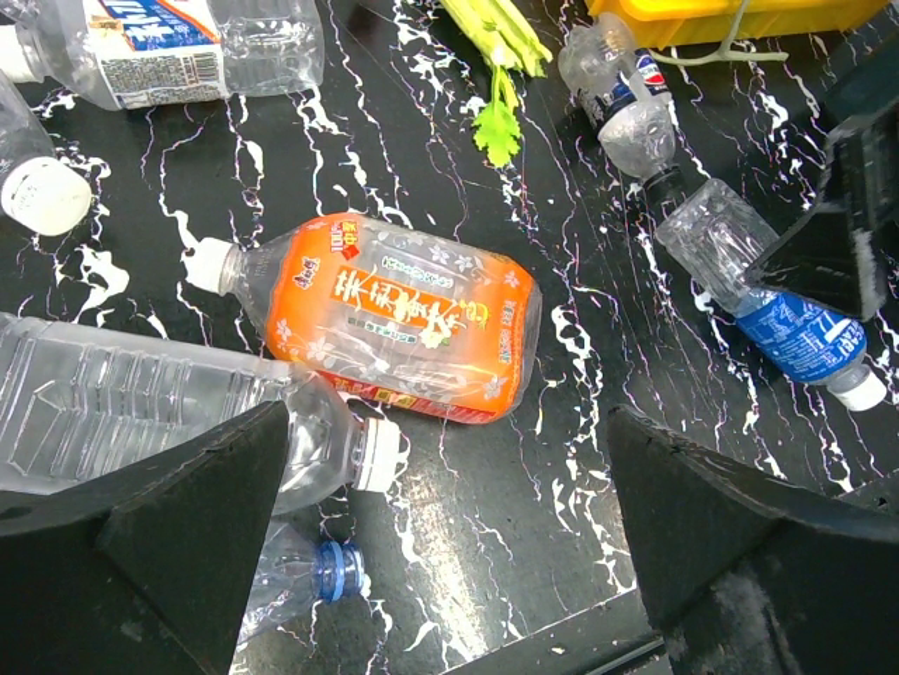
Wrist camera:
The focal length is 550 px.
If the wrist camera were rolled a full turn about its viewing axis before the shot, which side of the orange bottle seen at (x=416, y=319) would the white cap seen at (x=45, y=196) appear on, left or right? left
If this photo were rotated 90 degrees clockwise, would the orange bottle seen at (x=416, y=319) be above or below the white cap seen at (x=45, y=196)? below
